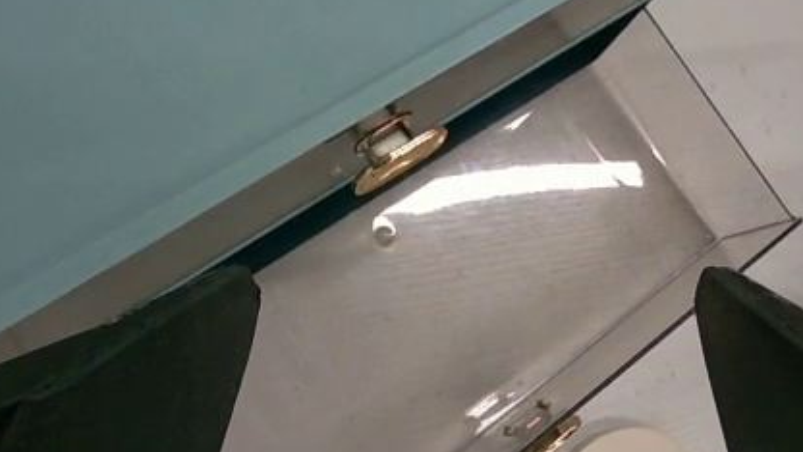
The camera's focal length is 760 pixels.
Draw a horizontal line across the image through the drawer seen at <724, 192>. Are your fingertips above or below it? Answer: Below.
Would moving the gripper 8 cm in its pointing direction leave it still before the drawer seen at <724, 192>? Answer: Yes.
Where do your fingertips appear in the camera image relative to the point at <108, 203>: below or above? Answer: Below.
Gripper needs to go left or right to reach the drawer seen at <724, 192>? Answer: Right.
